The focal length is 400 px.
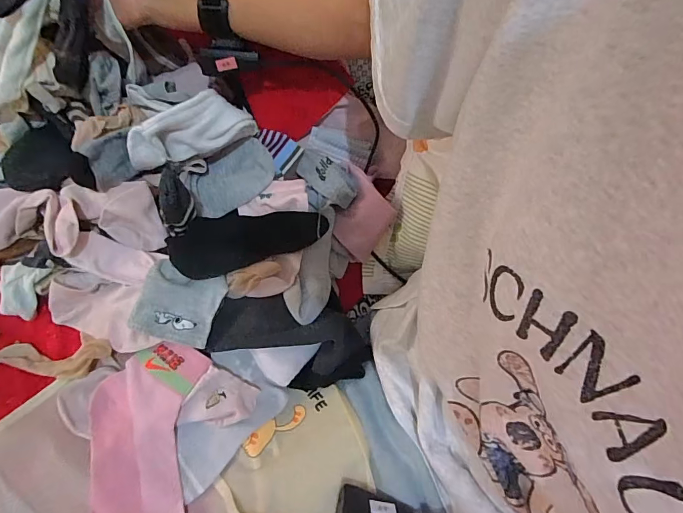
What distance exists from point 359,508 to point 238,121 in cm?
41.2

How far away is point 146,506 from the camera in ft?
1.241

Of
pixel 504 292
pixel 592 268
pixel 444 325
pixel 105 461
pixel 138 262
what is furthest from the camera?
pixel 138 262

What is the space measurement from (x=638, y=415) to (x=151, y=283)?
0.396 metres

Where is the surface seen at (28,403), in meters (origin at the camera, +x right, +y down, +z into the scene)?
(-0.321, 0.150, 0.393)

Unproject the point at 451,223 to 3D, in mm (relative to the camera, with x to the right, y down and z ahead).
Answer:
(76, -23, 287)

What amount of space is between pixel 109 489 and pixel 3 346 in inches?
8.45

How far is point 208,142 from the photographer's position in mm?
460

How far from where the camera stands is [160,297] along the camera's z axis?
41.1 centimetres

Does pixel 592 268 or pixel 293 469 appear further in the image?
pixel 293 469

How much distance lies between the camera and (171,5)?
426 mm

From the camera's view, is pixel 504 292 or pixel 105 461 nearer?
pixel 504 292

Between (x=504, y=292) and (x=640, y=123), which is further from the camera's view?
(x=504, y=292)

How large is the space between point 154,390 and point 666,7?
0.473m

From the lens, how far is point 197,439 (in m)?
0.425

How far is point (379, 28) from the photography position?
1.174ft

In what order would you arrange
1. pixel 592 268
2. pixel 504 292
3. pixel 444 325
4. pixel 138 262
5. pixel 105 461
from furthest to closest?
pixel 138 262
pixel 105 461
pixel 444 325
pixel 504 292
pixel 592 268

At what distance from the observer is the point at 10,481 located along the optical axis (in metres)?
0.361

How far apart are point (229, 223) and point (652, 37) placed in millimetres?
394

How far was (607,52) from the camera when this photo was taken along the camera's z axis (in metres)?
0.176

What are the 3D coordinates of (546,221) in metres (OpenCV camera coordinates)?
(0.101, -0.018, 0.208)

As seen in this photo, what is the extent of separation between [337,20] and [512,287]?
31.9 centimetres

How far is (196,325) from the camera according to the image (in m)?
0.427
